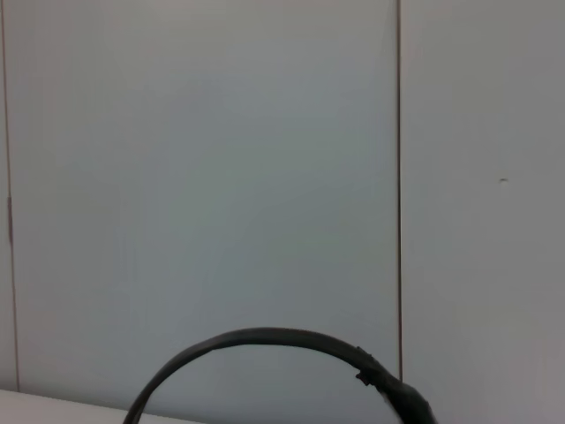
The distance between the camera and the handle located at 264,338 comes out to 47.3cm.
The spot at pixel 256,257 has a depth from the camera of 46.9cm.
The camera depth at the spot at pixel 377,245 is 43.4cm.
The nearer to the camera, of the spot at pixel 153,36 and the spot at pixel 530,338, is the spot at pixel 530,338.
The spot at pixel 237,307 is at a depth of 47.9cm.
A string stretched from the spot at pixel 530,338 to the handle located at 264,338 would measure 21.4cm.
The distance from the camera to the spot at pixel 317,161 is 44.3cm.
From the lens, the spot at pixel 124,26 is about 49.1cm away.
